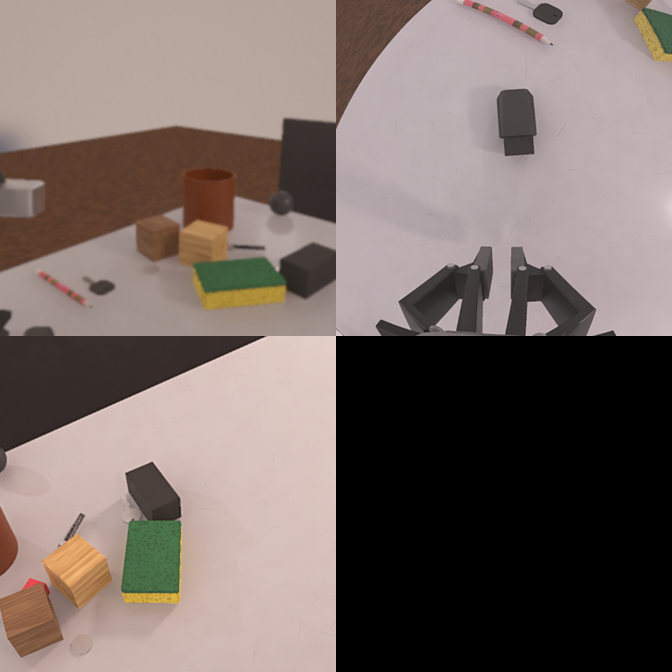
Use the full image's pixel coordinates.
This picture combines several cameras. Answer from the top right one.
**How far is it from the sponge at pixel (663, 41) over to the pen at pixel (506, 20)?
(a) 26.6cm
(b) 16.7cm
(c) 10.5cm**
(b)

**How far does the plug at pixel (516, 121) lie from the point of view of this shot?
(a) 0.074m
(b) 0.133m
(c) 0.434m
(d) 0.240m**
(b)

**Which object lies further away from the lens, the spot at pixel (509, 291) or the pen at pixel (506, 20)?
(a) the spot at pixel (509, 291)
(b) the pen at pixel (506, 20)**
(a)

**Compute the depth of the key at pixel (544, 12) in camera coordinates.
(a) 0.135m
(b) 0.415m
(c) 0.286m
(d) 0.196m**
(a)

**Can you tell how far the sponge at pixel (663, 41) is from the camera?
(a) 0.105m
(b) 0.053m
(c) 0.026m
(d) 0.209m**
(a)

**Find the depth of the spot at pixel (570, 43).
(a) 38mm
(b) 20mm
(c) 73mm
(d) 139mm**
(d)

